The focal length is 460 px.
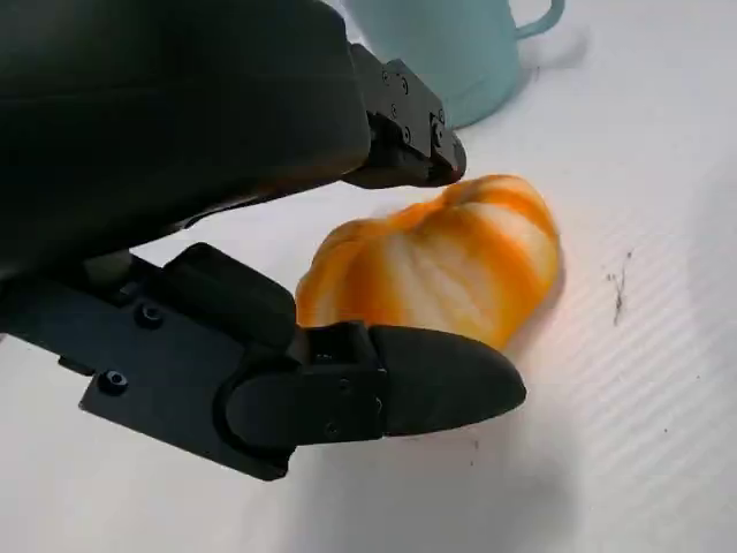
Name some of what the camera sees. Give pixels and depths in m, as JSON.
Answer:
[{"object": "bread", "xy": [443, 278], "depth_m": 0.145}]

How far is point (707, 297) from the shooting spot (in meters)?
0.14

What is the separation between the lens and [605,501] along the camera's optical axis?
4.77 inches

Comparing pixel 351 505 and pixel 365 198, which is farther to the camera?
pixel 365 198

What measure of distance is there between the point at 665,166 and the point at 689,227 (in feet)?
0.12

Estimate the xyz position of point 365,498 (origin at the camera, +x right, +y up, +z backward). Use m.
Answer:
(-0.003, -0.076, -0.155)

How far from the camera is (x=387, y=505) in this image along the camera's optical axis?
0.493 feet

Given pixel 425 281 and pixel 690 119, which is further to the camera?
pixel 690 119

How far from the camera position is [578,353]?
0.497 feet

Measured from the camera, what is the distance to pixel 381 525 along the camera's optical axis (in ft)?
0.48

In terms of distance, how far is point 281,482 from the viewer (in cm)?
17.7

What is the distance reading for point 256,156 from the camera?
6.7cm

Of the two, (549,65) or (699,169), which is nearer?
(699,169)

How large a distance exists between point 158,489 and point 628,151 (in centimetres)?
26.2

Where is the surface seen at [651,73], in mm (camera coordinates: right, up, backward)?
(138, 103, -224)

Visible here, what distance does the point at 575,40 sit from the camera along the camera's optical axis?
276 mm

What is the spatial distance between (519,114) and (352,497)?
216mm

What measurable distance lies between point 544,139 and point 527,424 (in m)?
0.15
